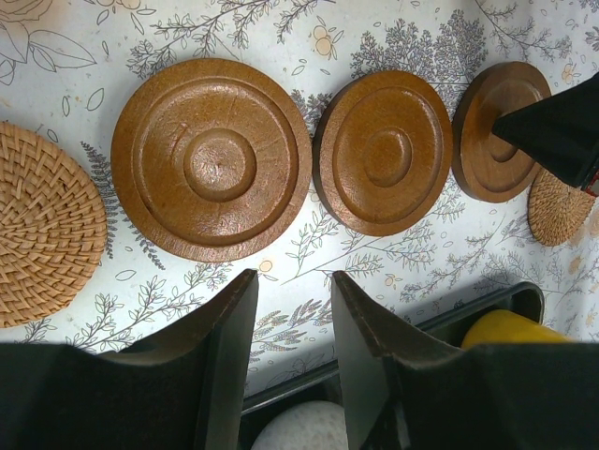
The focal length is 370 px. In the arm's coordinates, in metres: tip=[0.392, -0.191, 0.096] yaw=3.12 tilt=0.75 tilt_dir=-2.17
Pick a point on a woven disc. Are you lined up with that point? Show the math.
Woven disc: pixel (52, 216)
Where the gripper would land if lowered straight down: (237, 231)
Offset right in the picture ≈ -0.089 m
Offset up in the picture ≈ 0.018 m
Picture right, in the arm's axes = (cos(yaw), sin(yaw)) = (cos(3.12), sin(3.12)) = (-1.000, 0.022)
Picture up, in the arm's axes = (-sin(yaw), cos(yaw)) = (-0.022, -1.000)
Move = offset right · picture right + offset up · picture up = -0.089 · (-1.000, 0.022) + 0.018 · (-0.022, -1.000) = (0.089, -0.020) m
Target = tip + move = (0.392, -0.191) + (0.089, -0.020) = (0.481, -0.211) m
Length of the move = √(0.089² + (-0.020)²) = 0.091 m
Lined up (within 0.02 m)? 0.091 ≥ 0.02, so no
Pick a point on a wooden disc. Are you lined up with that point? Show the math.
Wooden disc: pixel (212, 158)
Where the gripper would land if lowered straight down: (237, 231)
Offset right in the picture ≈ -0.011 m
Offset up in the picture ≈ 0.042 m
Picture right, in the arm's axes = (cos(yaw), sin(yaw)) = (cos(3.12), sin(3.12)) = (-1.000, 0.022)
Picture up, in the arm's axes = (-sin(yaw), cos(yaw)) = (-0.022, -1.000)
Move = offset right · picture right + offset up · picture up = -0.011 · (-1.000, 0.022) + 0.042 · (-0.022, -1.000) = (0.010, -0.042) m
Target = tip + move = (0.392, -0.191) + (0.010, -0.042) = (0.402, -0.233) m
Length of the move = √(0.010² + (-0.042)²) = 0.043 m
Lined up (within 0.02 m)? 0.043 ≥ 0.02, so no
